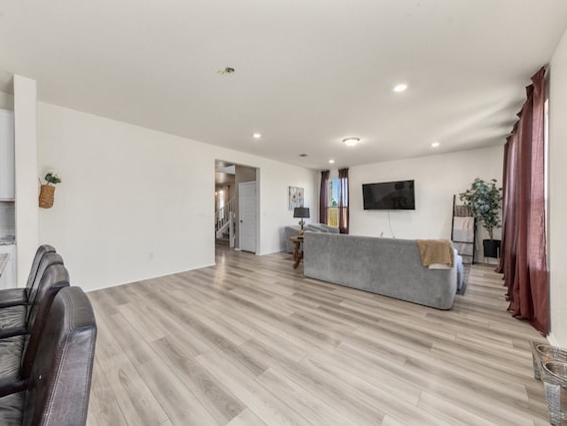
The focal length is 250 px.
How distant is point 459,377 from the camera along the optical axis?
6.09ft

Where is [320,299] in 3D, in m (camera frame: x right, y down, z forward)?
(0.49, 1.16, 3.34)

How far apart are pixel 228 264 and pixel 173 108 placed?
325 centimetres

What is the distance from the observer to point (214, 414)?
4.88ft

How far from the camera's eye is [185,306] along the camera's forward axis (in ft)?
9.97

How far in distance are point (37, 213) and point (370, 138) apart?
509 cm

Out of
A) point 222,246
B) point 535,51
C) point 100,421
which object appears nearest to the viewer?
point 100,421

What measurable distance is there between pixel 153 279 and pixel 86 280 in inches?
36.6

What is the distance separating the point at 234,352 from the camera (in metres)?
2.11

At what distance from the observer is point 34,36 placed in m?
1.95

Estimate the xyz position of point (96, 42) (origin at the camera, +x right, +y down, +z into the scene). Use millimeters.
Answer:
(-1580, -1433, 2032)

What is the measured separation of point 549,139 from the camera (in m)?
2.43

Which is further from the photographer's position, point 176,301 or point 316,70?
point 176,301

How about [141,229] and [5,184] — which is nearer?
[5,184]

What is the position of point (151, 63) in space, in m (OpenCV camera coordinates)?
(-1.26, -1.43, 2.33)

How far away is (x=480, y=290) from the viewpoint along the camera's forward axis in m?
3.78

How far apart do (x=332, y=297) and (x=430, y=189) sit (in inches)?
183

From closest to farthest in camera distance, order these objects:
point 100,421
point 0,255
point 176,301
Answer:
point 100,421 < point 0,255 < point 176,301

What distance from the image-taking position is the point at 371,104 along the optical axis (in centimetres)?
331

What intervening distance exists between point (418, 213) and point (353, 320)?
16.1ft

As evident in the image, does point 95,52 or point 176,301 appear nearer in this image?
point 95,52

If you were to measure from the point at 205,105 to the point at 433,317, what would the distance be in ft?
12.4

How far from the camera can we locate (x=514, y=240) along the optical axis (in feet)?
11.7
